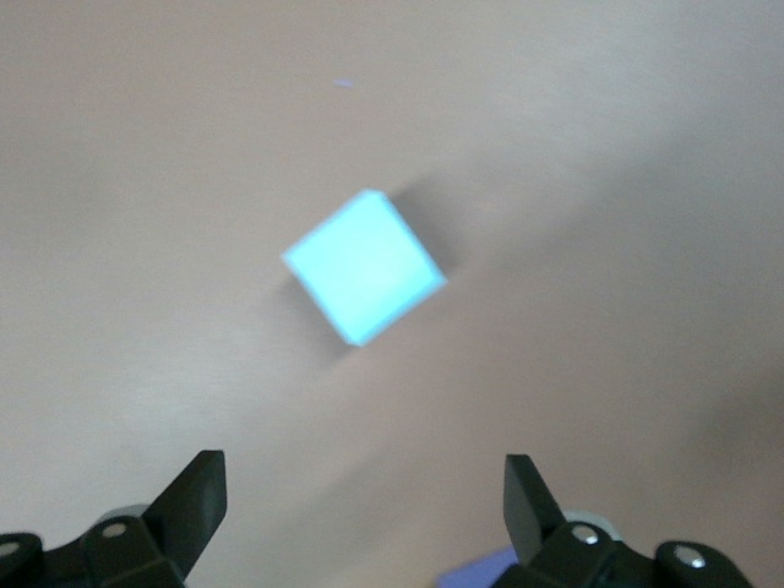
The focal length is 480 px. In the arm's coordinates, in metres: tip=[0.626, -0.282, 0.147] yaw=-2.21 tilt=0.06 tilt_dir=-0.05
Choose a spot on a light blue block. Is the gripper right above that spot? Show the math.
Light blue block: at (360, 263)
Spot straight below the gripper: (388, 383)
Gap right in the image: about -0.010 m
Gap up in the image: about 0.079 m
Image right, in the arm's axes = (cos(yaw), sin(yaw)) = (cos(-2.21), sin(-2.21)) = (-0.597, -0.803)
Image up, in the arm's axes = (-sin(yaw), cos(yaw)) = (0.803, -0.597)
Move = gap right * image right + gap up * image up = -0.010 * (-0.597, -0.803) + 0.079 * (0.803, -0.597) = (0.069, -0.039) m
New position = tip + move = (0.626, -0.282) + (0.069, -0.039) = (0.695, -0.321) m
Length of the move = sqrt(0.069^2 + (-0.039)^2) = 0.079 m
Lined up (within 0.02 m)? 0.079 >= 0.02, so no
